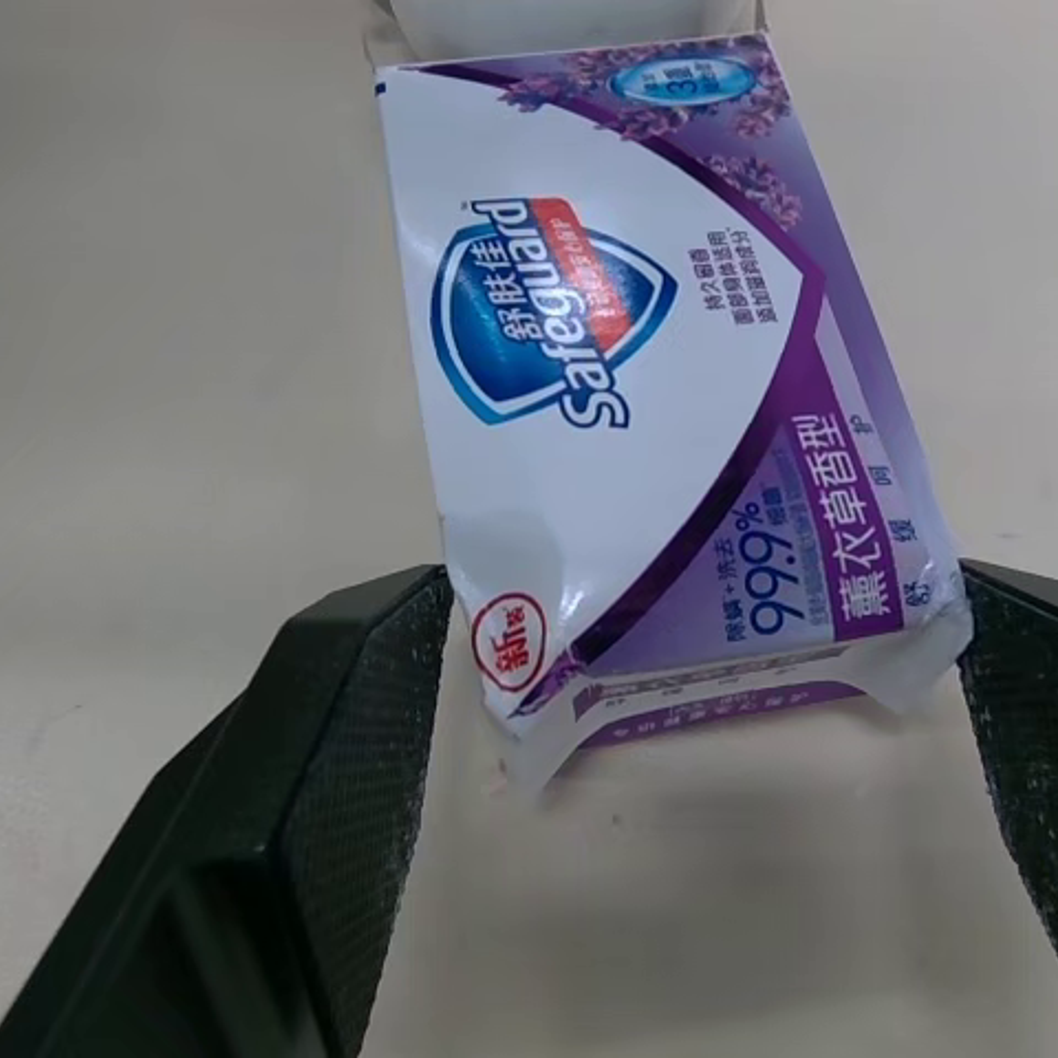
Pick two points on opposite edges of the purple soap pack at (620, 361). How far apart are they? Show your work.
Actual size ~ 5.6 cm
Edges: (423, 404), (871, 307)
Size in the image = sqrt((871 - 423)**2 + (404 - 307)**2) = 458 px
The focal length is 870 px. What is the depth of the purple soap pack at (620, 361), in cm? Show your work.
Depth = focal length * actual size / size in the image = 870 * 5.6 / 458 = 10.6 cm
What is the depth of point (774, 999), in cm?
9.2
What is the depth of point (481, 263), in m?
0.107
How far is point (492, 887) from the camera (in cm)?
9.6
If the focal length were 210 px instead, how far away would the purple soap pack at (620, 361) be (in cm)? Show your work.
Depth = focal length * actual size / size in the image = 210 * 5.6 / 458 = 2.6 cm
